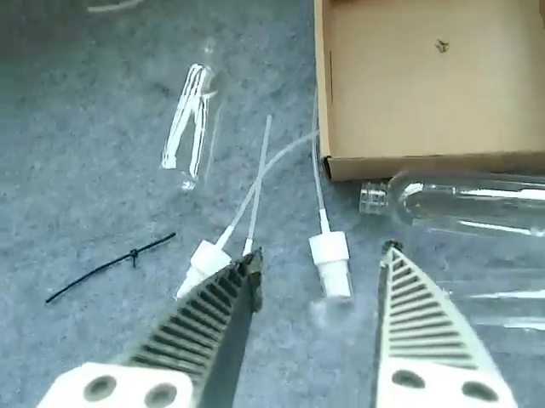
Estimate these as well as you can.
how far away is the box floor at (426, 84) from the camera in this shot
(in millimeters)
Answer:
263 mm.
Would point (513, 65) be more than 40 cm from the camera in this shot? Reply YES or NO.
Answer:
NO.
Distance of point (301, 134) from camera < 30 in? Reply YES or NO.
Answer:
YES.
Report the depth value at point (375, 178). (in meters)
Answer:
0.247 m.
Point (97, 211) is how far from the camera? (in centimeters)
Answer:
29.5 cm.
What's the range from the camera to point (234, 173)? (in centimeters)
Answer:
27.8 cm.
